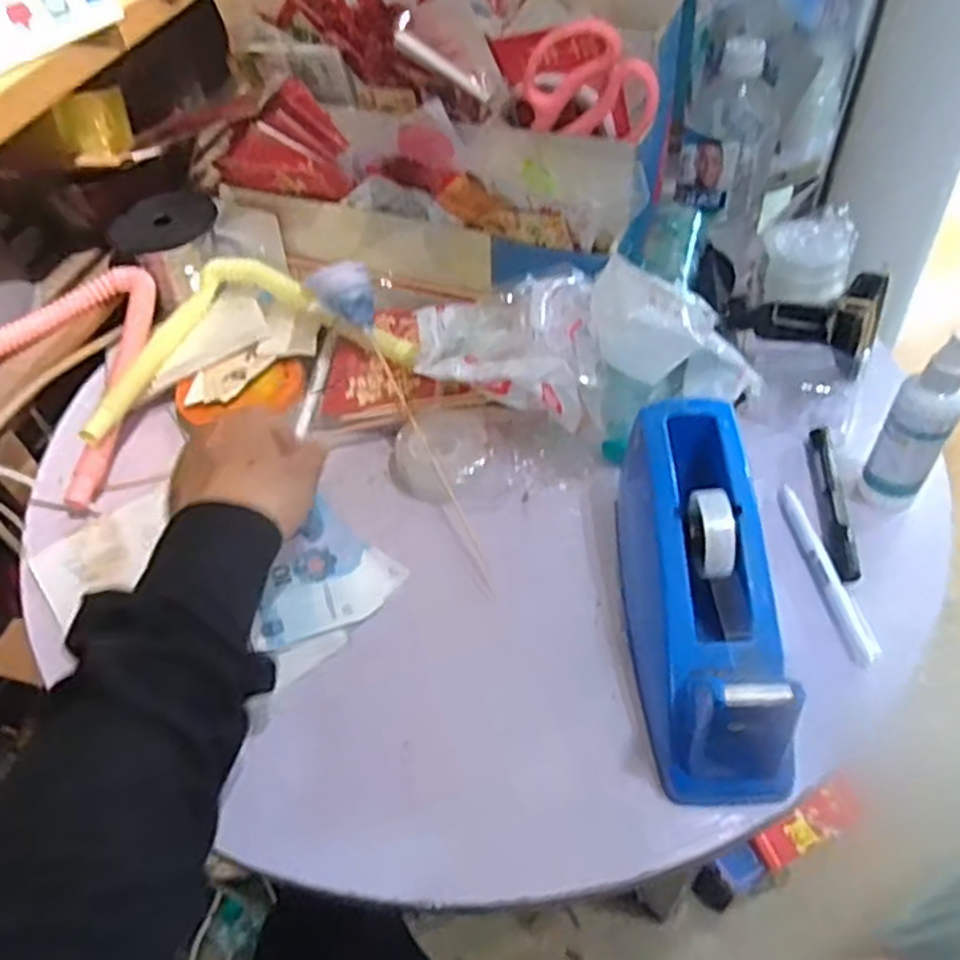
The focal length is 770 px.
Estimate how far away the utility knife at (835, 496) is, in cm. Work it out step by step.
Edges: (813, 429), (849, 584)
Real size across the view ≈ 10.9 cm
Size in the image = sqrt((849 - 813)^2 + (584 - 429)^2) = 159 px
Depth = focal length * real size / size in the image = 770 * 10.9 / 159 = 52.8 cm
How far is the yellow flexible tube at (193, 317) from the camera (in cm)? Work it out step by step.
Edges: (85, 426), (416, 347)
Real size across the view ≈ 27.4 cm
Size in the image = sqrt((416 - 85)^2 + (426 - 347)^2) = 340 px
Depth = focal length * real size / size in the image = 770 * 27.4 / 340 = 62.1 cm
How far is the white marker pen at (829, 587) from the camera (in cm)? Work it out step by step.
Edges: (782, 486), (871, 664)
Real size across the view ≈ 12.9 cm
Size in the image = sqrt((871 - 782)^2 + (664 - 486)^2) = 199 px
Depth = focal length * real size / size in the image = 770 * 12.9 / 199 = 49.9 cm
